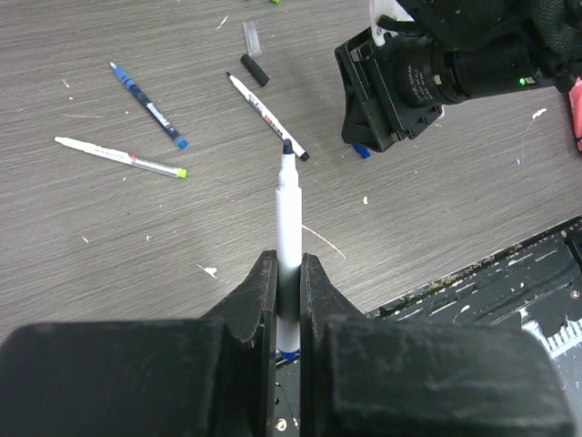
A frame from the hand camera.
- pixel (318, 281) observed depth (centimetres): 11
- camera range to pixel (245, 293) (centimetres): 10
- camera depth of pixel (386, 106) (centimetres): 30
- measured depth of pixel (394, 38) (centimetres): 29
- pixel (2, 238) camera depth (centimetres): 32
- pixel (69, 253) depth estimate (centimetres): 33
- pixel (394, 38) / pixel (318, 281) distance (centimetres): 26
